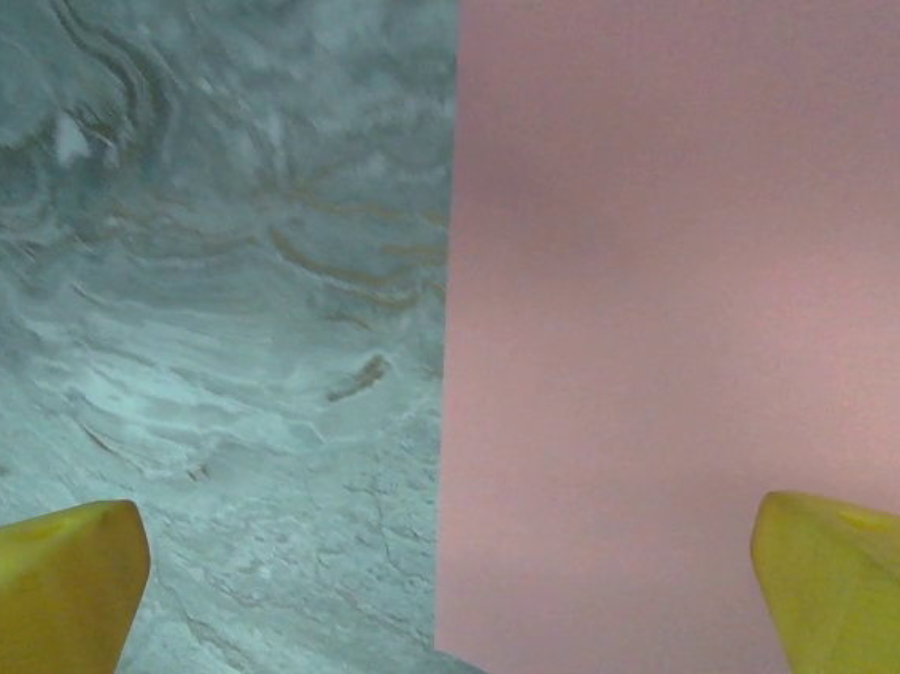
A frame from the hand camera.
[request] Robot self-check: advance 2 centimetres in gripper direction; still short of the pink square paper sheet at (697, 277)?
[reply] Yes.
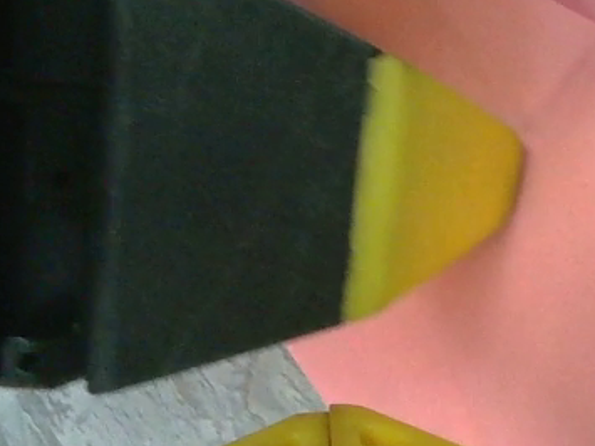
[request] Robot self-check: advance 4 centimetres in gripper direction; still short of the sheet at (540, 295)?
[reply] No.
